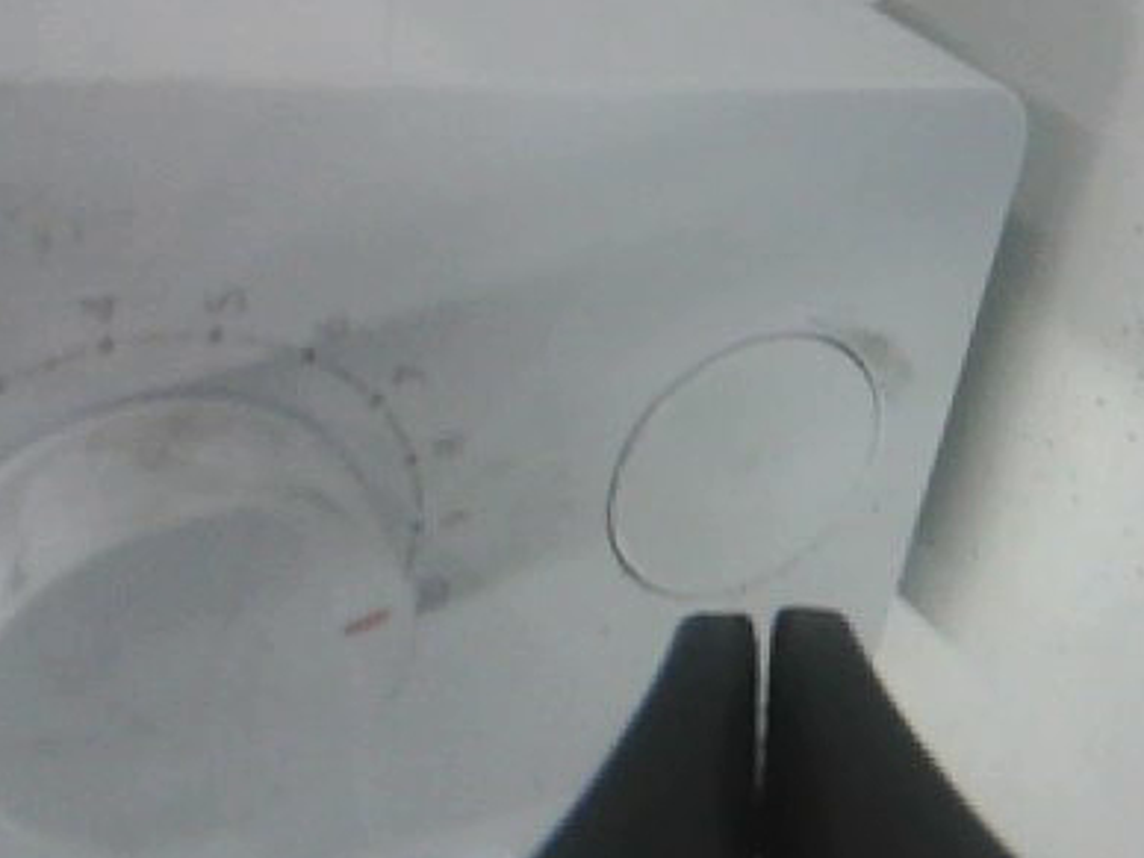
the button near 741,461 depth value (inches):
6.4
the button near 741,461 breadth (inches):
1.4
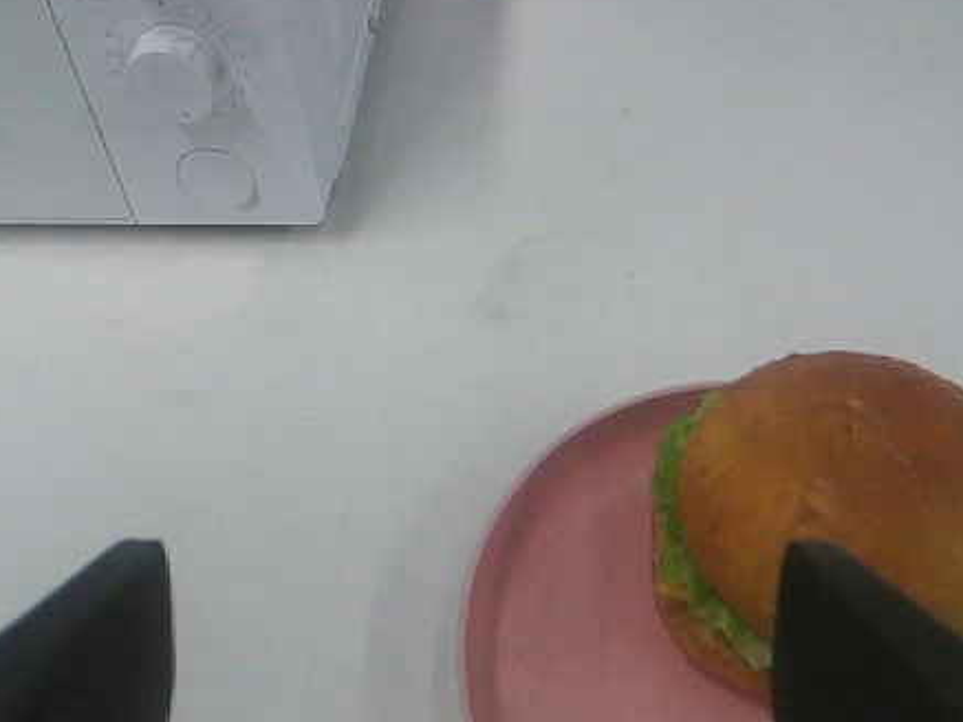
the burger near 845,505 depth value (inches):
12.6
the round button near 217,177 breadth (inches):
1.4
